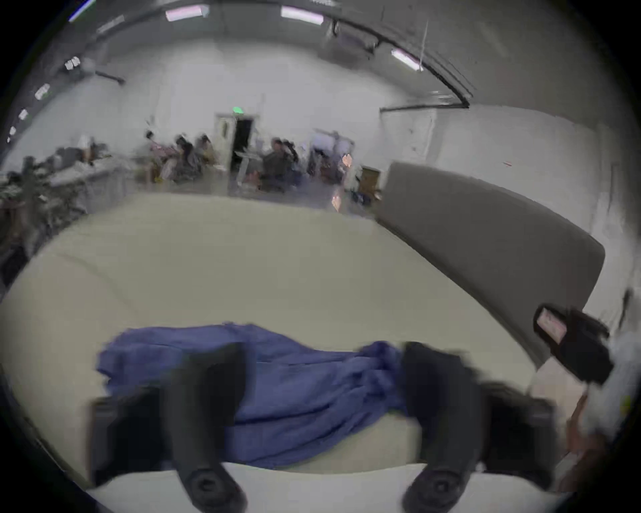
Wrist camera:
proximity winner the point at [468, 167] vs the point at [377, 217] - The point at [377, 217]
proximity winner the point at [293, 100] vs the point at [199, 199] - The point at [199, 199]
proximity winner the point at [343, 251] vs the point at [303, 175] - The point at [343, 251]
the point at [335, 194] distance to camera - 6.20m
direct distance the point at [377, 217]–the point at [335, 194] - 5.07m
